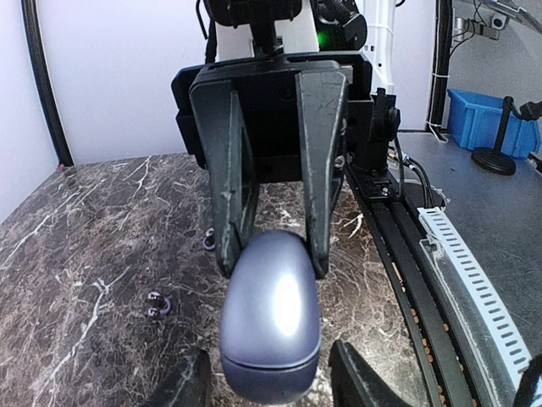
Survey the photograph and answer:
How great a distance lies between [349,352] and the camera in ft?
0.271

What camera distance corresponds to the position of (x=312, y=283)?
0.080 m

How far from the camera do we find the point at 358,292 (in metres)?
0.285

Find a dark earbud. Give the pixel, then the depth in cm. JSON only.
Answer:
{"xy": [157, 303], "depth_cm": 28.8}

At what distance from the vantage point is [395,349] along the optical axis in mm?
223

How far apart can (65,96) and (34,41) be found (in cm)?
18.4

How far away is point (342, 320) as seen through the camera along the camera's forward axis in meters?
0.259

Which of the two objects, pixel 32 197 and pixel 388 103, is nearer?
pixel 388 103

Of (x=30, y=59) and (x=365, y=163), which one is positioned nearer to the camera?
(x=365, y=163)

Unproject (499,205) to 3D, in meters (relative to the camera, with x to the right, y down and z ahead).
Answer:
(0.395, 0.001, 0.377)

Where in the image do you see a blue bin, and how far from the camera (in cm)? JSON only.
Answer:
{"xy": [492, 119], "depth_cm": 49.1}

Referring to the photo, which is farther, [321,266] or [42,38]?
[42,38]

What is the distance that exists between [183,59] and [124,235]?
418 millimetres

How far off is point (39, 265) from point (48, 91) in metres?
0.531

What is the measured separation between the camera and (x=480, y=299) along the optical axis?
24.5 centimetres

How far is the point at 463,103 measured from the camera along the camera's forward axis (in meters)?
0.519

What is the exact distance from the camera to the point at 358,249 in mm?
339

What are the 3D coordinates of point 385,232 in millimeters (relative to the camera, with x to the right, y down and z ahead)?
(160, 37, 358)

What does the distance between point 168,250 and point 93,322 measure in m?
0.136

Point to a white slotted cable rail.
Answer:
(456, 255)
